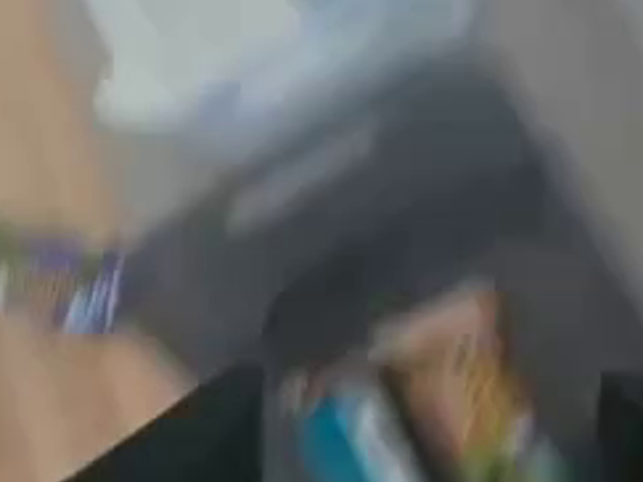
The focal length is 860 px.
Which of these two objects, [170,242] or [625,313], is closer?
[625,313]

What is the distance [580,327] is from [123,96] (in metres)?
0.178

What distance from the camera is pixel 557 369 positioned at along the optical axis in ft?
0.966

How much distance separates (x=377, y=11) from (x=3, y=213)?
0.733ft

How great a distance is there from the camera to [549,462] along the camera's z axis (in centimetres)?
27.6

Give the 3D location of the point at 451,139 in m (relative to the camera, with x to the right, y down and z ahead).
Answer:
(0.051, -0.039, 0.329)

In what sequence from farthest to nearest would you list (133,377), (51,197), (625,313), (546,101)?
(51,197)
(133,377)
(546,101)
(625,313)

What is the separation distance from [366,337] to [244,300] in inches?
2.19

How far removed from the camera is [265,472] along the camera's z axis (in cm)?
33.1

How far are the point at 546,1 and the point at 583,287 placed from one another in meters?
0.113

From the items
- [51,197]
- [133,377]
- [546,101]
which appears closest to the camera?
[546,101]

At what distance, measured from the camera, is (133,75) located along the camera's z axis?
31.3cm

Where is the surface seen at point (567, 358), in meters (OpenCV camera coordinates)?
(0.086, 0.041, 0.294)

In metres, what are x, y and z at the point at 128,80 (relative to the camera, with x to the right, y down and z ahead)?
(-0.068, -0.057, 0.309)

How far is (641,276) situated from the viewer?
0.954 feet

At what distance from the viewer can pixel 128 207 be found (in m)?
0.384

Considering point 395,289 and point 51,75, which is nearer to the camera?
point 395,289

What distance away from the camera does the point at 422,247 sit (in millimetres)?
325

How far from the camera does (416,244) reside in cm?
32.6

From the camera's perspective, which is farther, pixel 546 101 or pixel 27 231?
pixel 27 231

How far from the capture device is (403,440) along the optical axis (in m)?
0.288

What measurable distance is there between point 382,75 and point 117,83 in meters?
0.097

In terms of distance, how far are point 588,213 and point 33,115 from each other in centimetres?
26.6
